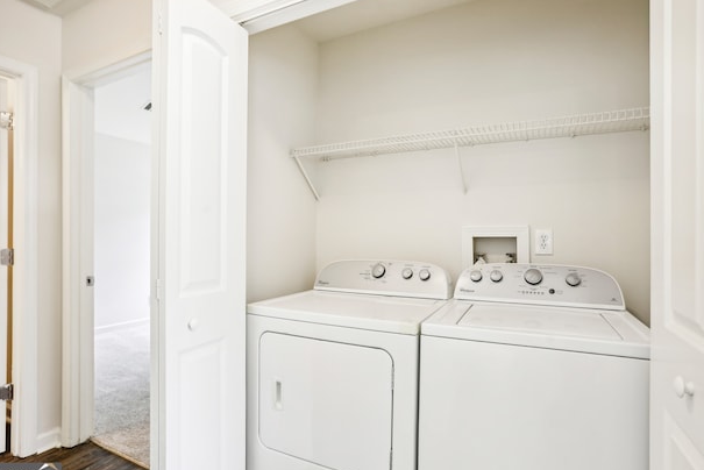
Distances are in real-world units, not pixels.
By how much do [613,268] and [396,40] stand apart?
166cm

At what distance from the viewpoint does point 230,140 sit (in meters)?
1.47

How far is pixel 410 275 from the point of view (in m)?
1.82

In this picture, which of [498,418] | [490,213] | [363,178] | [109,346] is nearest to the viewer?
[498,418]

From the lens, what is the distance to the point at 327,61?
2399 millimetres

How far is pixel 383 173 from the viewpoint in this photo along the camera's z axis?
7.14 feet

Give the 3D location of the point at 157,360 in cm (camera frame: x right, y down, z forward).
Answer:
(-62, 40, 121)

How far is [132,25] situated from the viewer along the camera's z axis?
1.91 metres

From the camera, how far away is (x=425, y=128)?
6.79ft

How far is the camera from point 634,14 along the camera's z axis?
1.61 m

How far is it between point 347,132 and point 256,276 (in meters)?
1.06

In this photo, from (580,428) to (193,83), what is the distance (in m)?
1.61

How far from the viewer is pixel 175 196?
122 centimetres

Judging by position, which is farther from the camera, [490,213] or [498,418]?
[490,213]

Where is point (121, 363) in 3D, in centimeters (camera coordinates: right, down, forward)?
(-214, 120, 351)

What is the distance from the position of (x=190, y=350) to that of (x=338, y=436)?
23.9 inches

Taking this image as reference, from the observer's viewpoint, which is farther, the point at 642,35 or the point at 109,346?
the point at 109,346

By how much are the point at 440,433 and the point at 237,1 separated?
5.69 feet

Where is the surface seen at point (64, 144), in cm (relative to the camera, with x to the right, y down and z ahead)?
(-160, -50, 212)

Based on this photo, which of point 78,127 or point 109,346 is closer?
point 78,127

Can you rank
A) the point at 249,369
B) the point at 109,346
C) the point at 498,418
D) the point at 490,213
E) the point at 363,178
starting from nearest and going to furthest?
the point at 498,418 < the point at 249,369 < the point at 490,213 < the point at 363,178 < the point at 109,346

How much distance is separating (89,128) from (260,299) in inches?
57.6

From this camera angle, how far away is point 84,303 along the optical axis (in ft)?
7.09
